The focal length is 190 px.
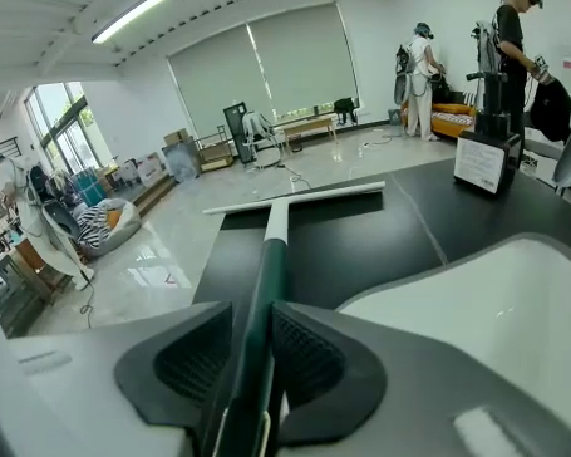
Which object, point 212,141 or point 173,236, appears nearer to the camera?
point 173,236

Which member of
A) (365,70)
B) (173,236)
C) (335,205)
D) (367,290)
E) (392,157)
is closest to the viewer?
(367,290)

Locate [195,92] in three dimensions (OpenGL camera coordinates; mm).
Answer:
(-1797, 2844, -3043)

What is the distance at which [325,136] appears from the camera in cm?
367.4

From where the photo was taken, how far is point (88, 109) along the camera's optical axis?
9.398ft

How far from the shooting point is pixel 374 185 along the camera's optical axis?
233mm

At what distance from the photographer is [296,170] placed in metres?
2.52

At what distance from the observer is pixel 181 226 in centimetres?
200.0

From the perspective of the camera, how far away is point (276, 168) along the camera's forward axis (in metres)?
2.74

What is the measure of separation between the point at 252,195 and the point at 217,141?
2.33 metres

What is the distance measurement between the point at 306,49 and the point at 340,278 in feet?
14.36

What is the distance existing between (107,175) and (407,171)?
589.9 centimetres

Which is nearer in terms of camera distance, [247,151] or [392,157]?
[392,157]

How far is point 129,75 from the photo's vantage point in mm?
2462

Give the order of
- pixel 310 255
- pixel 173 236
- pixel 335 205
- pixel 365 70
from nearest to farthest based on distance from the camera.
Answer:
pixel 310 255 < pixel 335 205 < pixel 173 236 < pixel 365 70

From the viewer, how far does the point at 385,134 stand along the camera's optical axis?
295.1 centimetres

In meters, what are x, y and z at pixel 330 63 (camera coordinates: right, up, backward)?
(1.036, 3.207, -2.981)

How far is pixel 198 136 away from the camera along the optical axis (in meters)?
3.61

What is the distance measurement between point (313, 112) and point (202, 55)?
8.469 ft

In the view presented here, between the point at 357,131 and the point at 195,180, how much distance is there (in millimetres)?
3423

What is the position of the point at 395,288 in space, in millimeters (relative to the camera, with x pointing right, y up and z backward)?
(87, -47, -142)

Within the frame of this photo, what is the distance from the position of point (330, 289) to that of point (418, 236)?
10.2 centimetres
